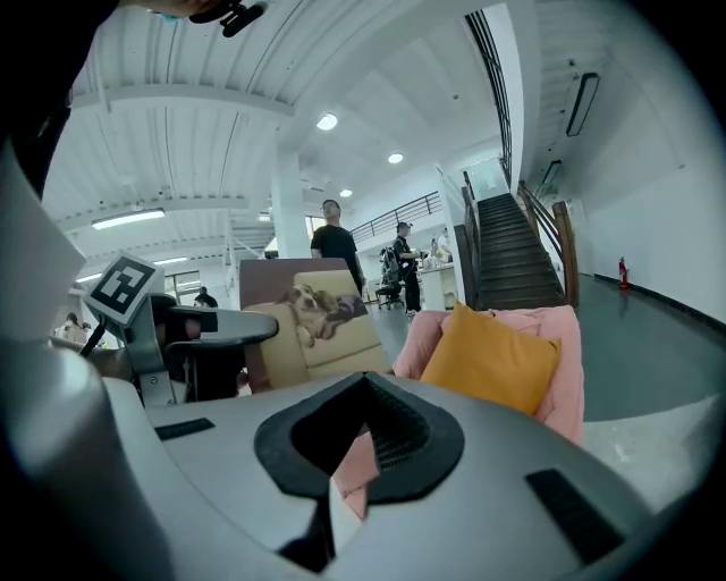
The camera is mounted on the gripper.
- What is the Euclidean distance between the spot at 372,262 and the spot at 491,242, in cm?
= 548.9
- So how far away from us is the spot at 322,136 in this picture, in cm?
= 401.9
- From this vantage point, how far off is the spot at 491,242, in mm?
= 3110
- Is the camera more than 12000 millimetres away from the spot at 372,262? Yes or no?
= No
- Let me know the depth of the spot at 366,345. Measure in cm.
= 20.7
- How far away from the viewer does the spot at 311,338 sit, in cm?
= 18.3
